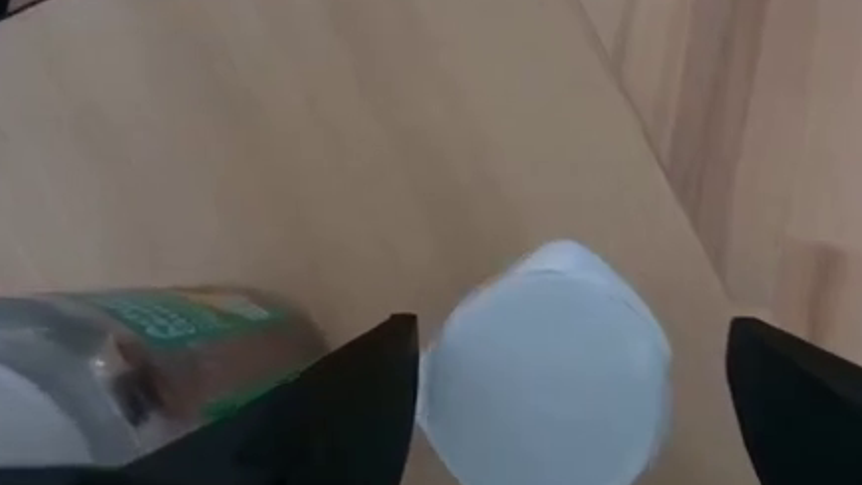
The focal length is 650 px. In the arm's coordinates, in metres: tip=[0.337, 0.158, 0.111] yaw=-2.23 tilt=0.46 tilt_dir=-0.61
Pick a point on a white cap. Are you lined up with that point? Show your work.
White cap: at (543, 412)
Where the gripper would land: (586, 349)
Error right in the image ≈ -0.008 m
Error up in the image ≈ -0.010 m
Image right, in the arm's axes = (cos(yaw), sin(yaw)) = (cos(-2.23), sin(-2.23)) = (-0.612, -0.790)
Image up, in the arm's axes = (-sin(yaw), cos(yaw)) = (0.790, -0.612)
Move = error right × image right + error up × image up = -0.008 × (-0.612, -0.790) + (-0.010) × (0.790, -0.612) = (-0.003, 0.012) m
Goal = tip + move = (0.337, 0.158) + (-0.003, 0.012) = (0.334, 0.170) m
Distance to move = √((-0.003)² + 0.012²) = 0.012 m
Lined up (within 0.02 m)? 0.012 < 0.02, so yes
